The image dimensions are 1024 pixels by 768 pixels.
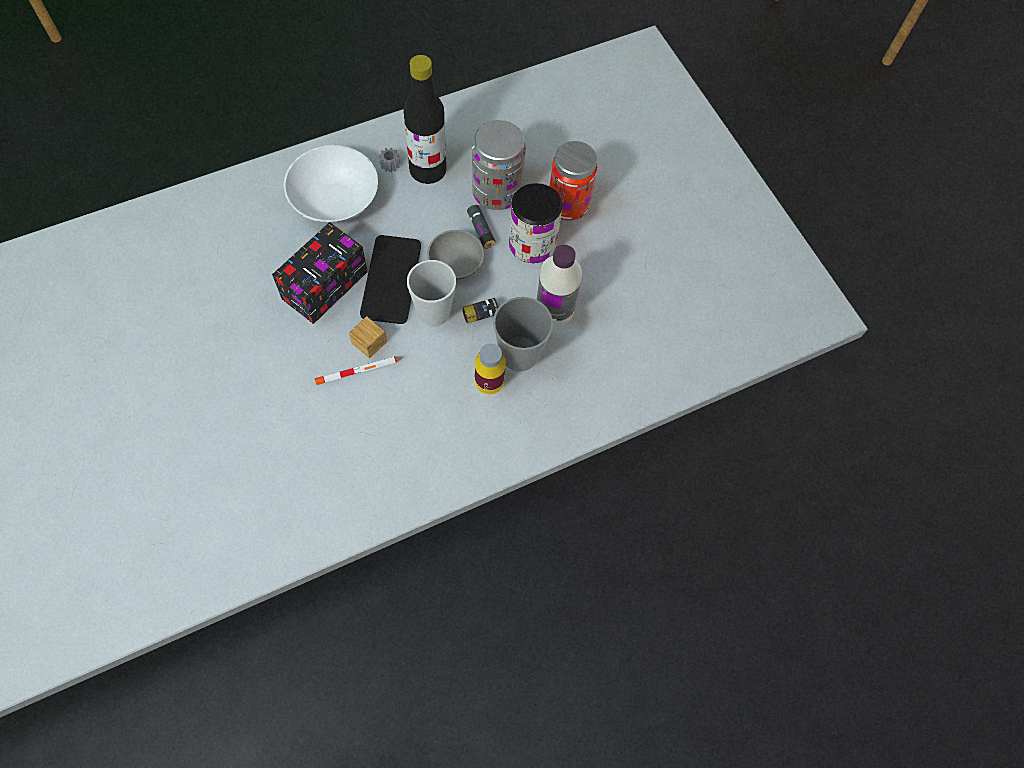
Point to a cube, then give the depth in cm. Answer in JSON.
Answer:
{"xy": [368, 337], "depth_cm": 126.6}

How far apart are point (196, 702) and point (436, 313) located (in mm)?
1038

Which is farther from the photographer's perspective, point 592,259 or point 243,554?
point 592,259

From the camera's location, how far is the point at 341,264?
1.27m

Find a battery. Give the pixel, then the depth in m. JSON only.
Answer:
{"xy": [481, 226], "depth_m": 1.370}

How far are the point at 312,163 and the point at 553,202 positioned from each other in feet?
1.31

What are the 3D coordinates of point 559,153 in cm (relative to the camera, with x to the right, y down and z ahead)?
(7.0, -34.0, 131.0)

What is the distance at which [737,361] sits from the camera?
4.318 feet

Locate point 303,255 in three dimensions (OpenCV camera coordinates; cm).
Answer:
(-29.9, -18.4, 127.4)

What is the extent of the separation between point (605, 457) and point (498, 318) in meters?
0.86

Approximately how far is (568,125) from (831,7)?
159.4cm

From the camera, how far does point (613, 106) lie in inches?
59.23

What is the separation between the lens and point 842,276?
225.6 centimetres

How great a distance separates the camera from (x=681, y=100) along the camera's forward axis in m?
1.52

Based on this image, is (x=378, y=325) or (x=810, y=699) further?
(x=810, y=699)

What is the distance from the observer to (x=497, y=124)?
1.32 metres

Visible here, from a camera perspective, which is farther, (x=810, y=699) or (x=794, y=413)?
(x=794, y=413)

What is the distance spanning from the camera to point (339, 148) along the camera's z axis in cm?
139.3

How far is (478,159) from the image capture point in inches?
51.66
